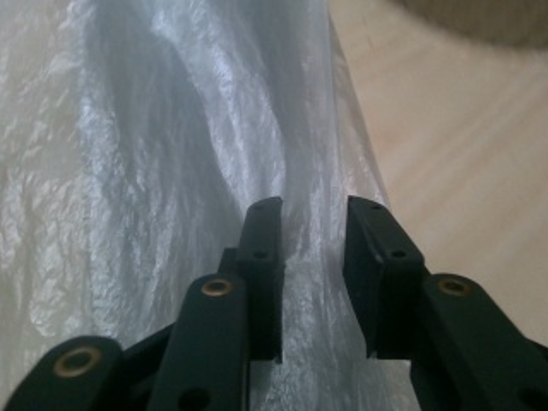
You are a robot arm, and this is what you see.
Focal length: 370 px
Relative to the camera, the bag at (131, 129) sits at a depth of 4.6 inches.
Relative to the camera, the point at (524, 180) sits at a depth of 5.5 inches.
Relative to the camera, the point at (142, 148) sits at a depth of 4.5 inches.
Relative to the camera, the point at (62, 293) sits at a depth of 3.7 inches.
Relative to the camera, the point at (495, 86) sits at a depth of 6.1 inches.
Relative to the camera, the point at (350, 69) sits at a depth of 5.8 inches.
